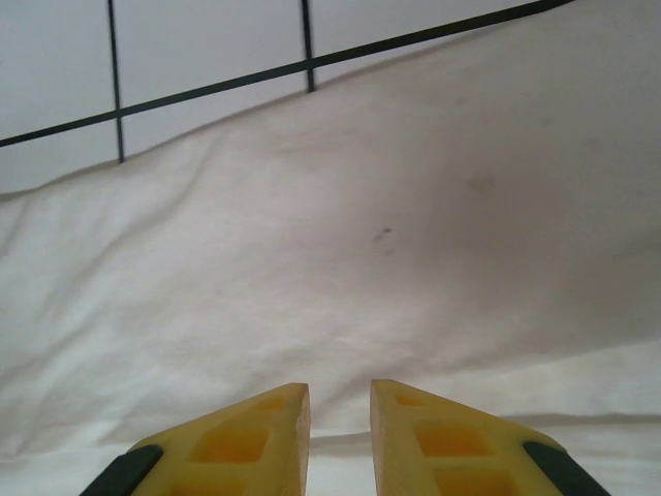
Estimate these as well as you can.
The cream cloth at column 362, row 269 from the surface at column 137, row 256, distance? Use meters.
0.107 m.
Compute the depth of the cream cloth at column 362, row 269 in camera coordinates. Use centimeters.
15.3 cm.
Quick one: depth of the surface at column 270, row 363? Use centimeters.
16.7 cm.
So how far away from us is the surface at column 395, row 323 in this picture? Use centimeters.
14.9 cm.
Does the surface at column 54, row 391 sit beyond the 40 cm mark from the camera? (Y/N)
N.
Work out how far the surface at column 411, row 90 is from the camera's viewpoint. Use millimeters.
145 mm.
